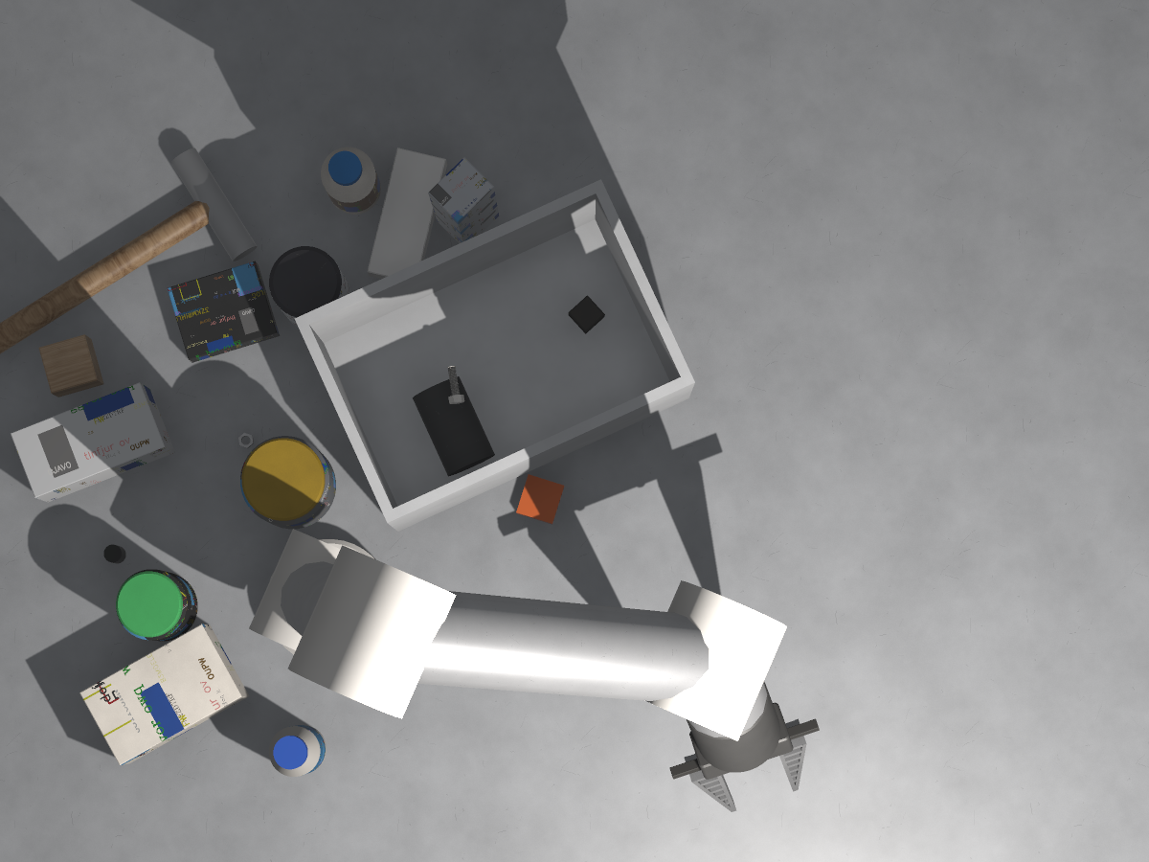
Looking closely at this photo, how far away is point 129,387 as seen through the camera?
2998 mm

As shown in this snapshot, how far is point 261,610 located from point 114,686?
19.9 cm

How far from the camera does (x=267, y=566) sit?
3.062 m

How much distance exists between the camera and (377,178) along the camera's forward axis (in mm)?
3039

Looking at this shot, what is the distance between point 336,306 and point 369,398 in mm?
182

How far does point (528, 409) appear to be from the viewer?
10.070 feet

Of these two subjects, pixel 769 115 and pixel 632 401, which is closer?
pixel 632 401

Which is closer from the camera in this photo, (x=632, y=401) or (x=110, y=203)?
(x=632, y=401)

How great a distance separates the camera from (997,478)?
306.6 centimetres

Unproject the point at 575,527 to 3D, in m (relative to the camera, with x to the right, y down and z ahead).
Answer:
(0.001, 0.090, 3.064)

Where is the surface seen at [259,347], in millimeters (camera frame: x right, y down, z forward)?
(-296, -79, 3077)

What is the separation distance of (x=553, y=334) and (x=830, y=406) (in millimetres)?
269

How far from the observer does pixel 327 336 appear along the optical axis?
9.989 feet

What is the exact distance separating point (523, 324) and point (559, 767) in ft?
1.366

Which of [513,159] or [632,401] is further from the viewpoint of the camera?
[513,159]

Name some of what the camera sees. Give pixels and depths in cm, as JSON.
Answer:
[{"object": "bottle", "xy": [297, 750], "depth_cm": 292.2}, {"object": "block", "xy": [540, 499], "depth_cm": 304.8}]

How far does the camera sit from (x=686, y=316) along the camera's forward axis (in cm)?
307.9

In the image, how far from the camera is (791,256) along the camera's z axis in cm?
308.3
